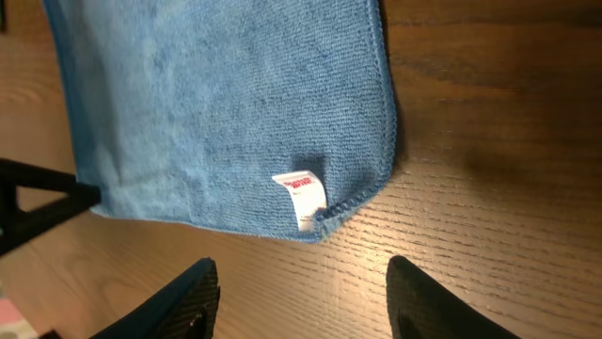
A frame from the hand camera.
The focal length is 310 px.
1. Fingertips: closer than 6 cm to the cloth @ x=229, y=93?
No.
